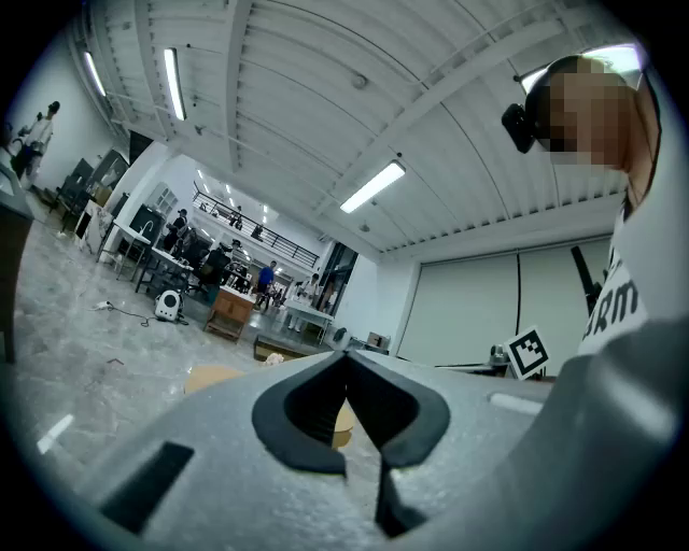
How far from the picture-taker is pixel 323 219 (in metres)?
3.379

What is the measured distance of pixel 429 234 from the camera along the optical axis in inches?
106.80

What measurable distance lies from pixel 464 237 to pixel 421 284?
117.5 cm

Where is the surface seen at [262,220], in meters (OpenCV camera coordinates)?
(-2.827, -1.707, 5.074)

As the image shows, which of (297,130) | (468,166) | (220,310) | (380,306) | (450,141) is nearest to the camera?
(450,141)

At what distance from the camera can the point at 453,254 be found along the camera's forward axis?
245.1 cm

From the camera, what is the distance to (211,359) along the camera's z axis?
1.421 meters

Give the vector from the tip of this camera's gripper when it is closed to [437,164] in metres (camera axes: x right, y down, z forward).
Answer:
(1.047, -1.260, 1.396)

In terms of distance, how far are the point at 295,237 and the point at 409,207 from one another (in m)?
4.188

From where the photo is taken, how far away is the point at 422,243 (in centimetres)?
301.3

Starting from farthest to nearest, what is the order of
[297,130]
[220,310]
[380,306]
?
[380,306] → [220,310] → [297,130]

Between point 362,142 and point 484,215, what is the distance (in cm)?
193.2

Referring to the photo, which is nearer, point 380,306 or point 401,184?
point 401,184

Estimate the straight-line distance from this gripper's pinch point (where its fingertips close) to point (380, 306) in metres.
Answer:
3.381

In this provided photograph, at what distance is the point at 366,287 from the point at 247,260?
13.759 ft

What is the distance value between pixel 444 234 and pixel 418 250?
623mm

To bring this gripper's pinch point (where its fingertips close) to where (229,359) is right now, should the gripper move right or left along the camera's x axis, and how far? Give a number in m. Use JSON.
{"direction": "left", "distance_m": 1.472}

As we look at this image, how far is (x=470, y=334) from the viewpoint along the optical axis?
185.3cm

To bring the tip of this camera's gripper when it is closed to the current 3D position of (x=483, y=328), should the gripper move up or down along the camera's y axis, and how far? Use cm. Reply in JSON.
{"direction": "down", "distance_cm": 75.3}

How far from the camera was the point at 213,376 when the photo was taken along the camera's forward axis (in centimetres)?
67.2

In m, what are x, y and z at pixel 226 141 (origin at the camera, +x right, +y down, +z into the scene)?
(-1.875, -2.042, 1.819)

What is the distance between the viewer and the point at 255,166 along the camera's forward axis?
2506 millimetres

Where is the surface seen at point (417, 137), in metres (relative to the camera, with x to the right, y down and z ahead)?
(0.752, -1.384, 1.326)

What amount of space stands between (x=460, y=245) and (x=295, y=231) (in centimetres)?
491.9

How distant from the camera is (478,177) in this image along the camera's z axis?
55.03 inches

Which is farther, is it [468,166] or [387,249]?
[387,249]

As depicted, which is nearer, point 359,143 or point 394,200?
point 359,143
